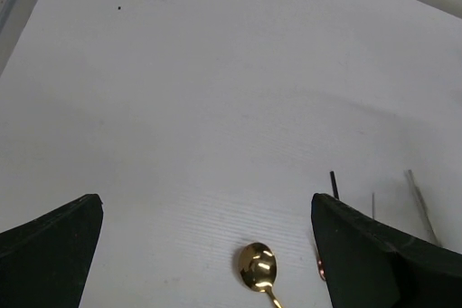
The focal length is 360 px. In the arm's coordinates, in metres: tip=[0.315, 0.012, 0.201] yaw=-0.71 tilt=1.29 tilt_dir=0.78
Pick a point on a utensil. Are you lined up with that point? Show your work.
Utensil: at (258, 265)
Going straight down, the gripper lands at: (153, 258)
Offset right in the picture ~ 0.091 m
Offset up in the picture ~ -0.006 m
Picture right, in the arm's axes = (cos(yaw), sin(yaw)) = (cos(-0.71), sin(-0.71)) = (0.758, -0.652)
Picture up, in the arm's axes = (-sin(yaw), cos(yaw)) = (0.652, 0.758)
Move = offset right * picture right + offset up * picture up = 0.091 * (0.758, -0.652) + (-0.006) * (0.652, 0.758) = (0.065, -0.064) m
Target = tip + move = (0.315, 0.012) + (0.065, -0.064) = (0.380, -0.052) m
Length of the move = sqrt(0.065**2 + (-0.064)**2) = 0.091 m
Lined up (within 0.02 m)? 0.091 >= 0.02, so no
